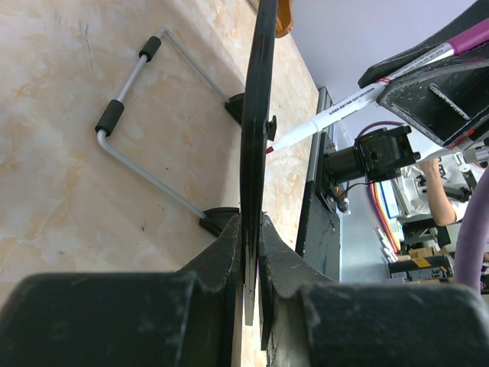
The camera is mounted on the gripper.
the marker at (472, 37) forward offset from fingertips along the approach axis (inches) = 4.1
the marker at (472, 37) L/R of the gripper = right
